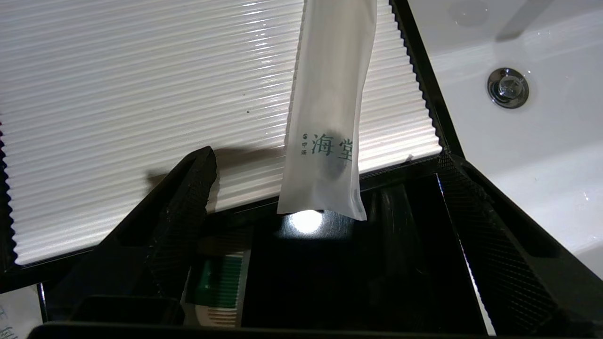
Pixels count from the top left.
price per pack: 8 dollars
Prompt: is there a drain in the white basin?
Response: yes, there's a round metal drain in it.

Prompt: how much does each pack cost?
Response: 8 dollars

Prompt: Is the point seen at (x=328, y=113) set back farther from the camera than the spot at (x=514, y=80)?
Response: No

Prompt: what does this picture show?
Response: it shows a slim translucent packet between two black gripper fingers, above a white ridged surface and beside a white basin.

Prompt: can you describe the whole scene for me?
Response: a pale, translucent packet with green lettering hangs over a white ridged surface with a dark edge, next to a glossy black area. black gripper-like parts come in from the lower left and right. on the right there's a shiny white basin with a round metal drain.

